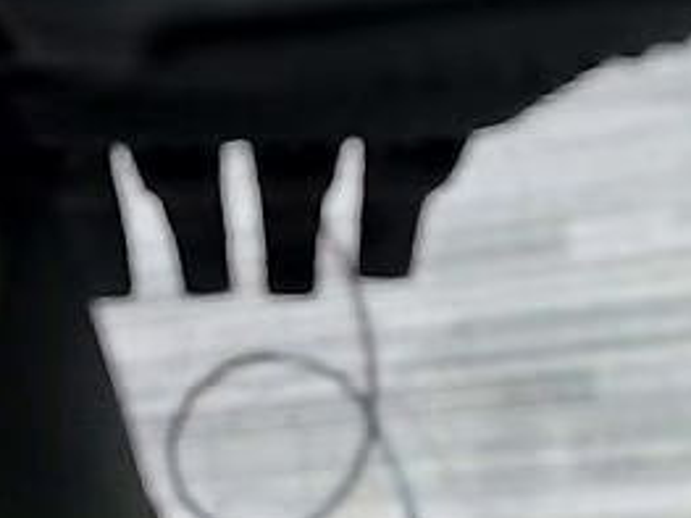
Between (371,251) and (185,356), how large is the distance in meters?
0.52

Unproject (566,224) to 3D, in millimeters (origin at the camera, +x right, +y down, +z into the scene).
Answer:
(181, -28, 674)

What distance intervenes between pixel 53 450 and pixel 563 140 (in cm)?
67.9

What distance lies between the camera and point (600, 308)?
649mm

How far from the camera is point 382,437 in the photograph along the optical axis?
24.29 inches

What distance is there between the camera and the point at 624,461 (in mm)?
610

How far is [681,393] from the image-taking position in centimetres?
62.4

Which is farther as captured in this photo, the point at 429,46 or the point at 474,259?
the point at 474,259

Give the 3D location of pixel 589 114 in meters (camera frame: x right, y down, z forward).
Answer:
(0.208, -0.124, 0.706)

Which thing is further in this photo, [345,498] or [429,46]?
[345,498]

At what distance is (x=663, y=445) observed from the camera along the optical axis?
61.2 cm

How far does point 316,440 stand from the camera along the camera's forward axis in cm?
60.2

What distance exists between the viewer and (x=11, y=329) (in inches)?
2.37

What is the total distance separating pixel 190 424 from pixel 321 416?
0.11 meters

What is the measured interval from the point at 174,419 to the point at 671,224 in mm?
431

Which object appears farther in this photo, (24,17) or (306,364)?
(306,364)

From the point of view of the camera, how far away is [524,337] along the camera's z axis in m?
0.65

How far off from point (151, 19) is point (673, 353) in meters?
0.65

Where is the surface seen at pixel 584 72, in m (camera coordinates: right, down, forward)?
(0.018, -0.015, 0.064)

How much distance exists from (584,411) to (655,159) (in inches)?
8.78

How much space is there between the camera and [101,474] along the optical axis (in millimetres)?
70
